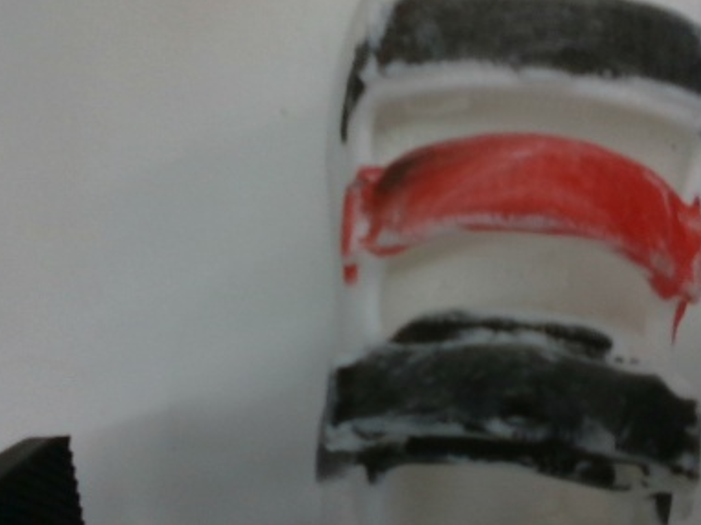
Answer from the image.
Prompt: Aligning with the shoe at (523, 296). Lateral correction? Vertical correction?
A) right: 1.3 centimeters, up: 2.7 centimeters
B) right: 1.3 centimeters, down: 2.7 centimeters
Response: A

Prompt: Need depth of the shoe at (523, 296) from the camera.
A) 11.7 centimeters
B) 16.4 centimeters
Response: A

